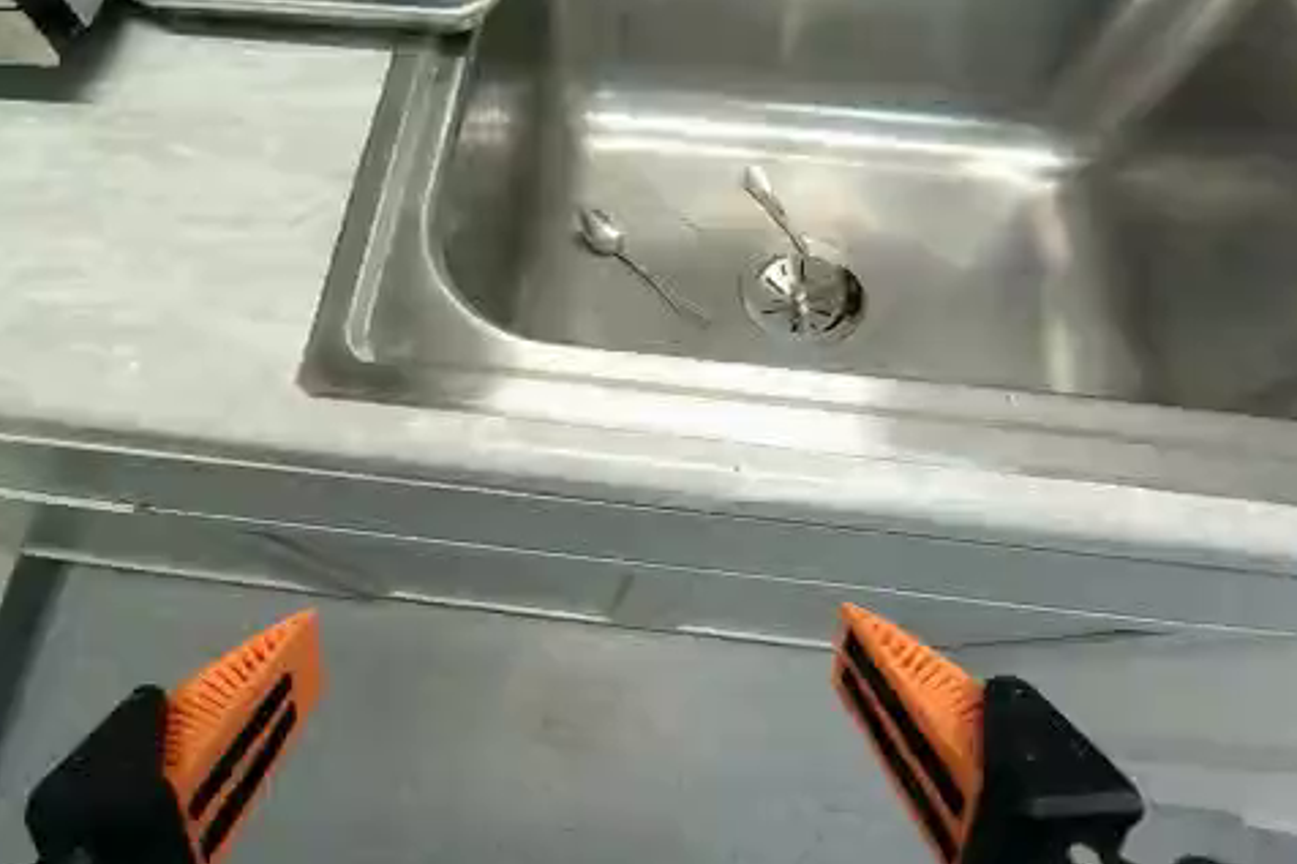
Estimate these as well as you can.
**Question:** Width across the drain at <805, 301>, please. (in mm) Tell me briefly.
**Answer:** The drain at <805, 301> is roughly 71 millimeters across.

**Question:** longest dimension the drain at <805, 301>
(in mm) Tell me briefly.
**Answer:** The estimate for the length of the drain at <805, 301> is 104 millimeters.

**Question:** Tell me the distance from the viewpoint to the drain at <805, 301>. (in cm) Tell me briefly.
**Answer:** Measured from the camera, the drain at <805, 301> is 57.5 centimeters away.

